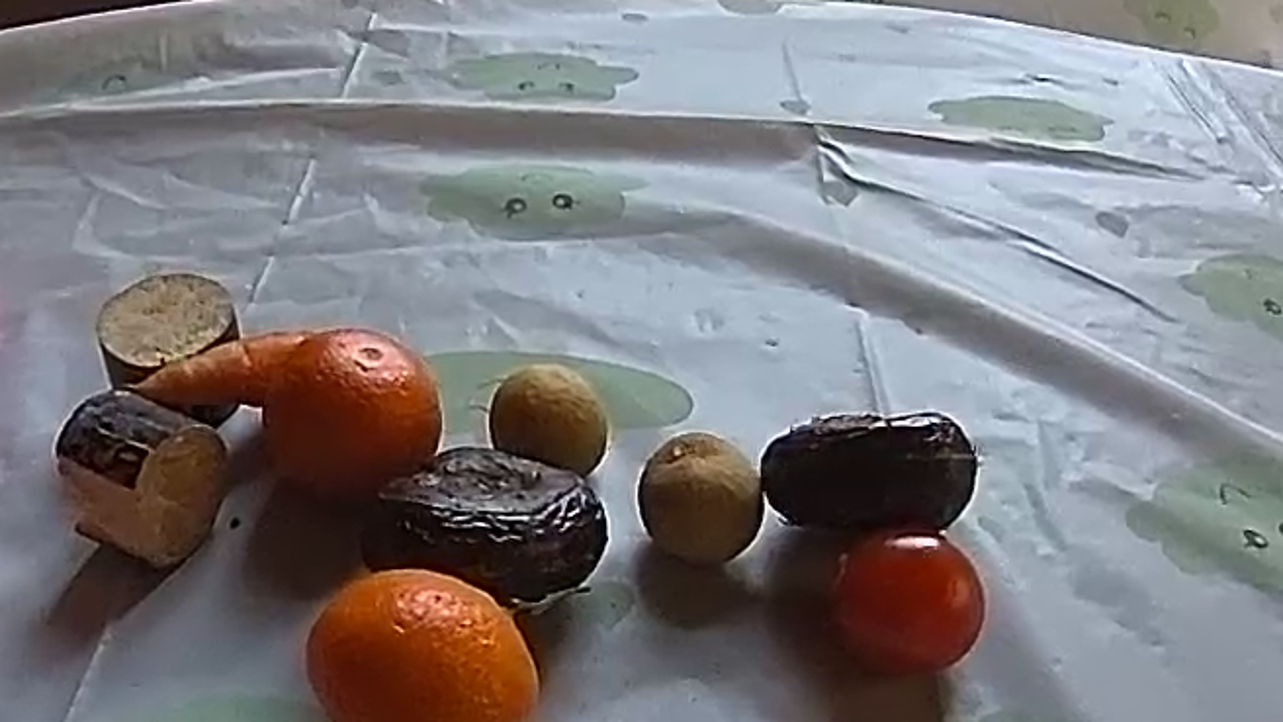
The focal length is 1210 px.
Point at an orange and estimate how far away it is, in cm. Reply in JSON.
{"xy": [419, 668], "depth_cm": 18.8}
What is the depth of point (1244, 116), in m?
0.41
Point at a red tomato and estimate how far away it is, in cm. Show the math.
Position in the image: (908, 605)
Endpoints: (908, 533), (908, 672)
Size in the image = 672 - 533 = 139 px
True size: about 2.6 cm
Depth = focal length * true size / size in the image = 1210 * 2.6 / 139 = 22.6 cm
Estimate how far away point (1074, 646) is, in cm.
22.2
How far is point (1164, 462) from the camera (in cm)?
26.3
